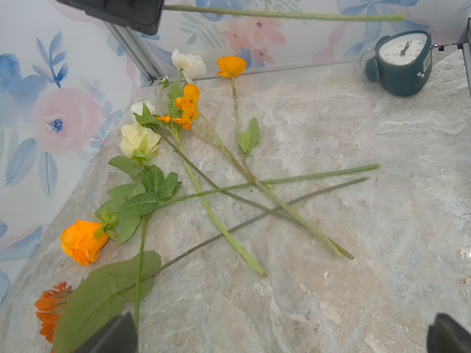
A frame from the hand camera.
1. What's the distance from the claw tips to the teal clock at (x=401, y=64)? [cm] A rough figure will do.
The fingertips are 43 cm from the teal clock at (x=401, y=64).
